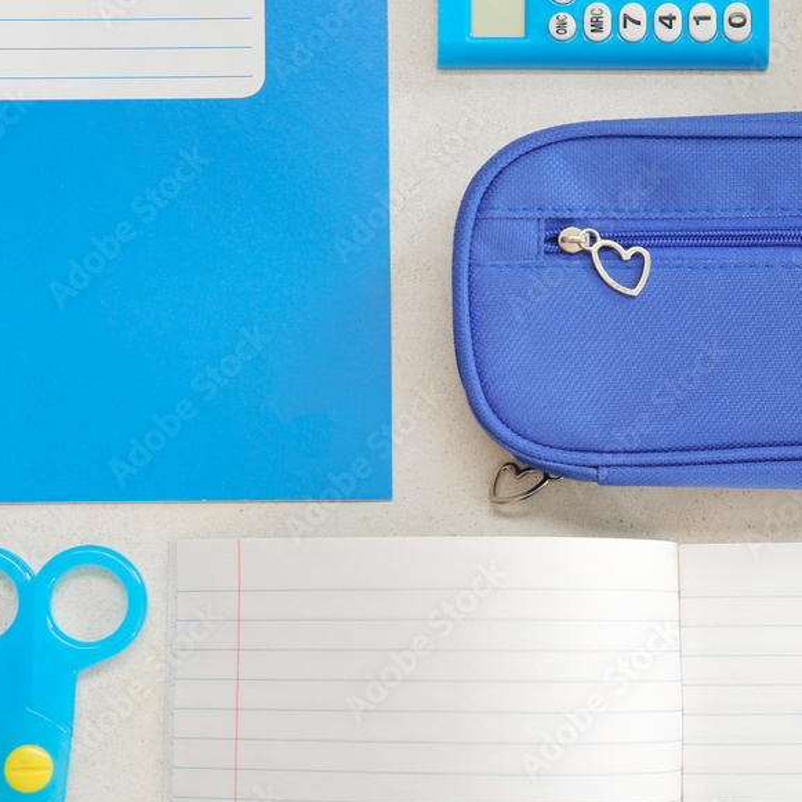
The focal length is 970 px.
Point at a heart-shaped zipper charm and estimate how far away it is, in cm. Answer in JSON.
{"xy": [595, 251], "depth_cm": 26.3}
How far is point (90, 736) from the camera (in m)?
0.280
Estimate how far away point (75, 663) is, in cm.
27.3
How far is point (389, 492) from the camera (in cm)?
28.4
